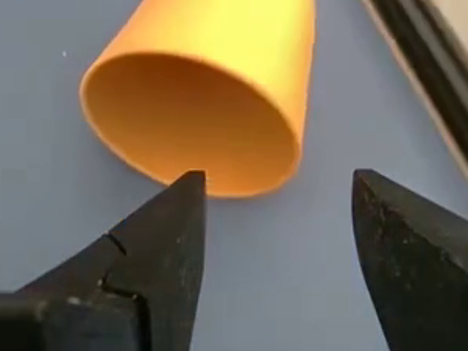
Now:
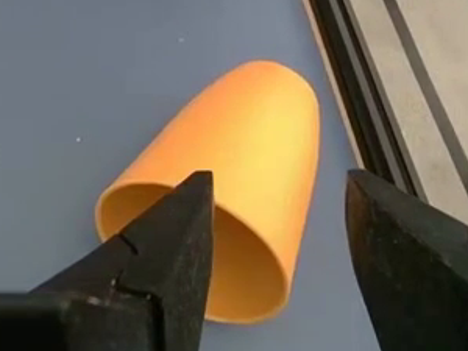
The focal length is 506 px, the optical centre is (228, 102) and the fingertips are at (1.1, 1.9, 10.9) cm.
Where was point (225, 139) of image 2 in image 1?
out of view
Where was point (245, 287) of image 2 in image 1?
[249, 157]
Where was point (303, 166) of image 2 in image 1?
[301, 13]
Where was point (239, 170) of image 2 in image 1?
[230, 27]
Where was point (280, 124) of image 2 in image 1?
out of view
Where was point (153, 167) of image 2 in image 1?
[136, 37]
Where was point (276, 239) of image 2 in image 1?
[280, 95]
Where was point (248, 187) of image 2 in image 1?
[243, 43]
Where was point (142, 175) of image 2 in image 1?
[125, 46]
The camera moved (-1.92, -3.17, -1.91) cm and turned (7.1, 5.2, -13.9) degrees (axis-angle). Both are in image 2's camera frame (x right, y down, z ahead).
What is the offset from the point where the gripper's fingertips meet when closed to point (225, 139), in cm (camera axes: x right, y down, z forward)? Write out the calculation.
Same point in image 1: out of view, so can't triangulate
Depth by eye ≈ 19.0 cm
Right of the camera = (x − centre x) × depth ÷ focal length = (225 − 228) × 19.0 ÷ 506 = -0.1 cm
Down from the camera = (y − centre y) × depth ÷ focal length = (139 − 102) × 19.0 ÷ 506 = 1.4 cm
From the fingertips = (right, down, depth) − fingertips = (-0.1, 1.4, 19.0) − (1.1, 1.9, 10.9) = (-1.2, -0.5, 8.1) cm
Would closing now pinch that exact spot? no
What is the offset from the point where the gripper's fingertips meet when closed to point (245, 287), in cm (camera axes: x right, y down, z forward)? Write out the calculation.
Same point in image 1: (249, 157)
Lens distortion: small
Without the rotation = (249, 157) rotated by (-7.1, -5.2, 13.9) degrees = (182, 219)
Shift in y = 219 − 287 = -68 px
Pixels from centre = 219 − 102 = 117 px
Depth = (focal length × move down − pixels from centre × move ahead) ÷ shift = (506 × (-3.17) − 117 × (-1.91)) ÷ (-68) = (-1604.02 − (-223.47)) ÷ (-68) = -1380.55 ÷ (-68) = 20.3 cm
Right of the camera = (x − centre x) × depth ÷ focal length = (245 − 228) × 20.3 ÷ 506 = 0.7 cm
Down from the camera = (y − centre y) × depth ÷ focal length = (287 − 102) × 20.3 ÷ 506 = 7.4 cm
From the fingertips = (right, down, depth) − fingertips = (0.7, 7.4, 20.3) − (1.1, 1.9, 10.9) = (-0.4, 5.5, 9.4) cm
Would closing now pinch that exact spot? no
